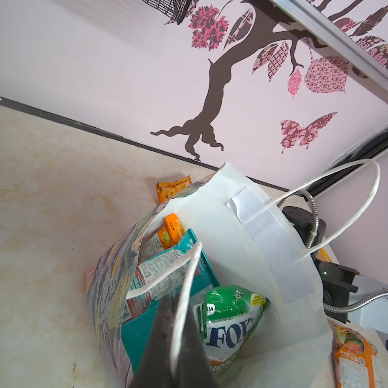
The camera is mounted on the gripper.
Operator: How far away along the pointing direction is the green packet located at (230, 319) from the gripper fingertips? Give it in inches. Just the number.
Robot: 2.9
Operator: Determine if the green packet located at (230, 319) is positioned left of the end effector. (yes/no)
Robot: no
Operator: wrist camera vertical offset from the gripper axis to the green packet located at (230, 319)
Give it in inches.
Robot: 4.7 down
